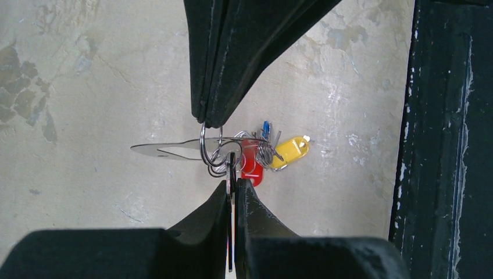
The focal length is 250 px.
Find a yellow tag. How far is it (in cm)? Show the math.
Position in the image: (292, 149)
Edges: (273, 161), (309, 139)
Span in pixels = √((309 - 273)² + (161 - 139)²) = 42 px
Real span ≈ 4.5 cm
Depth = focal length · real span / span in pixels = 250 · 4.5 / 42 = 26.8 cm
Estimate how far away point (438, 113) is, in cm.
27.4
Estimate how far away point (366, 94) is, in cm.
27.7
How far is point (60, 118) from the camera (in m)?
0.260
